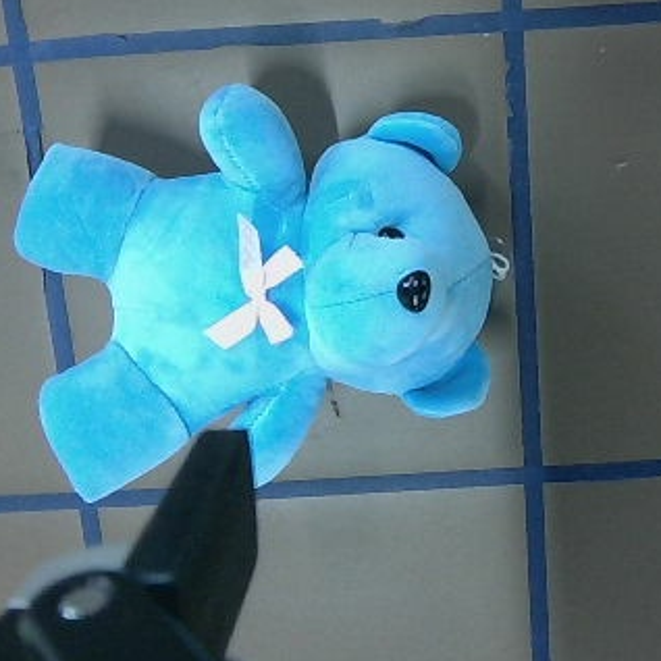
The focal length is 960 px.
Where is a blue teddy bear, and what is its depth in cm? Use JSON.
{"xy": [260, 287], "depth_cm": 41.9}
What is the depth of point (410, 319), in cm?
40.6
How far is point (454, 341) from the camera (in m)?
0.43
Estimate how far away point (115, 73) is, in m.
0.47
